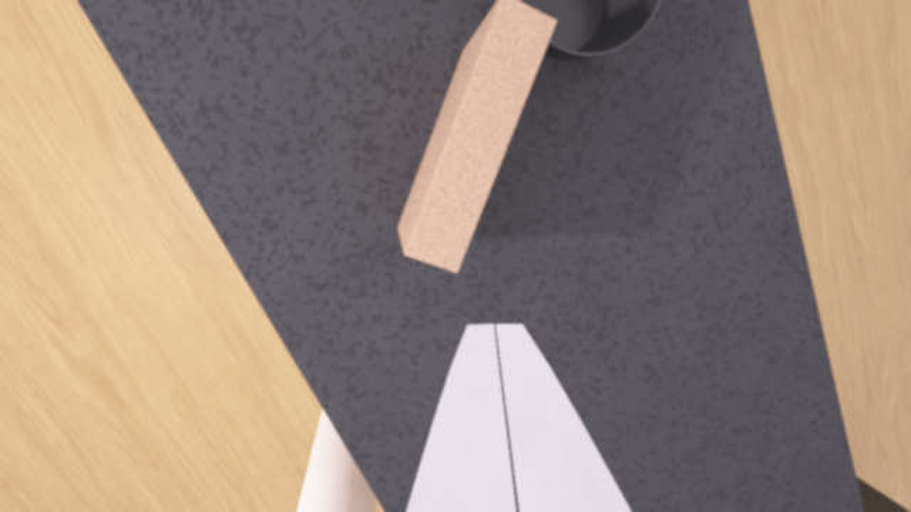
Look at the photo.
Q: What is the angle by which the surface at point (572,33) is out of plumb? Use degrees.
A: 90 deg
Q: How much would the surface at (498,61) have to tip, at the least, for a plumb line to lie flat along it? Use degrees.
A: 90 deg
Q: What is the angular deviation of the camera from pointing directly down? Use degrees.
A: 15 deg
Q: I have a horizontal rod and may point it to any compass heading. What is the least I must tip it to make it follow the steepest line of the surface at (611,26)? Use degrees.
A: 73 deg
